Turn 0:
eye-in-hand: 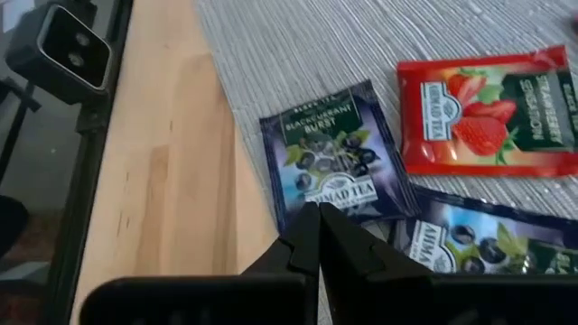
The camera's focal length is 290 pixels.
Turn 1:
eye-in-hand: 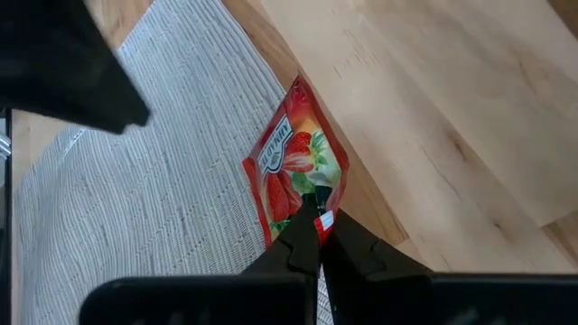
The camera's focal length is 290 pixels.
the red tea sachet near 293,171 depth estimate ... 12.7cm
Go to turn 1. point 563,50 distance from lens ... 12.1cm
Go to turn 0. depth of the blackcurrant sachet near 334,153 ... 15.0cm
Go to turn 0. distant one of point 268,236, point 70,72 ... point 70,72
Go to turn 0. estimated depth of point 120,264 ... 15.6cm
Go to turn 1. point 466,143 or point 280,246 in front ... point 280,246
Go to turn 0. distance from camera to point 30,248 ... 17.7cm
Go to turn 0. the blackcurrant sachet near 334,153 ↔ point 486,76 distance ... 8.6cm
